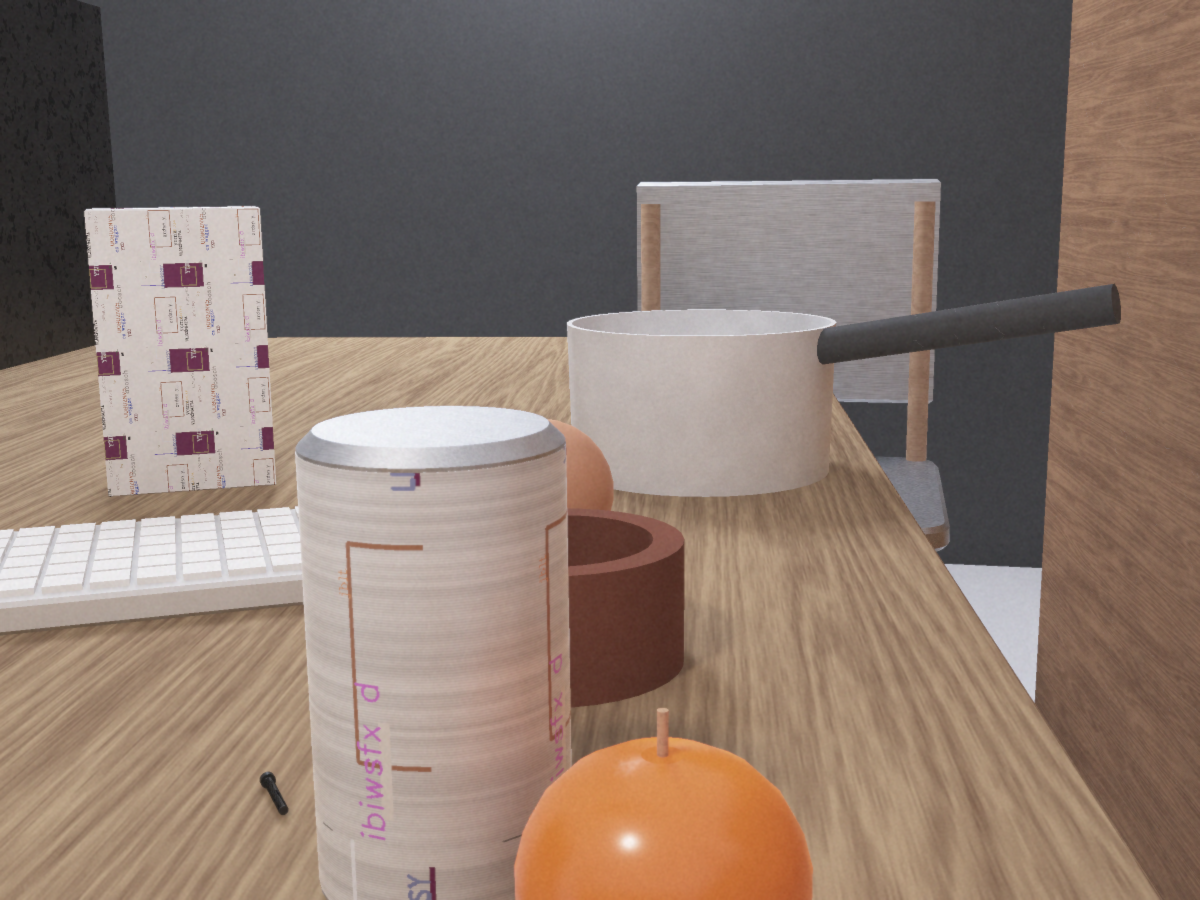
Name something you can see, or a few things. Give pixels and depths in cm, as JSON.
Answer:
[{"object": "can", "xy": [433, 644], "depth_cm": 30.5}, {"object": "pot", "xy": [759, 384], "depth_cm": 77.4}]

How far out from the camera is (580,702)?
468 millimetres

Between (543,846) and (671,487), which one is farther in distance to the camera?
(671,487)

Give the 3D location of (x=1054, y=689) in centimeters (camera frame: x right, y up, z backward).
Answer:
(54.8, -28.9, -160.4)

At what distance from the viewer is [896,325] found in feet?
2.526

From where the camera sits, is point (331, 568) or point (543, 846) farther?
point (331, 568)

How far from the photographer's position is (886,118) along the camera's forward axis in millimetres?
2855

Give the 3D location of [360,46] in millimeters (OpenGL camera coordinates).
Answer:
(-550, 927, -3059)

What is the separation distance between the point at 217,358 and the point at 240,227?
3.14 inches

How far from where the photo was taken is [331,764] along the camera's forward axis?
321mm

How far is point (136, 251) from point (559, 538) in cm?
54.4

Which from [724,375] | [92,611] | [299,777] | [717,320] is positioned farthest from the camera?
[717,320]

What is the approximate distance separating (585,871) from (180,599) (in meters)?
0.352

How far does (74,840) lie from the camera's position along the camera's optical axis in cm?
37.5

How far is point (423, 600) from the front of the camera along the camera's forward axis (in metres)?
0.302

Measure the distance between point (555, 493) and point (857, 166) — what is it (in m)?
2.702

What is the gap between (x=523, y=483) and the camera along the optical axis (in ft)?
1.009

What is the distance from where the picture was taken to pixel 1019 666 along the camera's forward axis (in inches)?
93.18
